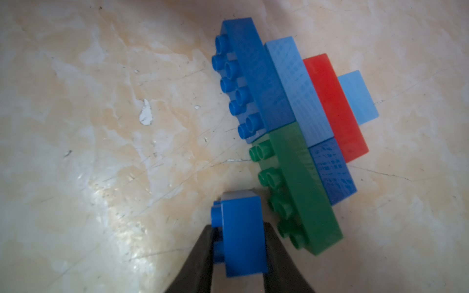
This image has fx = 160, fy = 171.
Held up at the same distance, which would hide a larger area of the wall behind it, the small blue brick seen at (326, 154) or the green long brick seen at (298, 199)? Answer: the green long brick
Could the robot's hand less easily wrap fully around the green long brick seen at (298, 199) than around the small blue brick seen at (326, 154)? Answer: yes
A puck slides from the small blue brick seen at (326, 154) horizontally toward the right border of the image. Will it go over the image's central vertical line? Answer: no
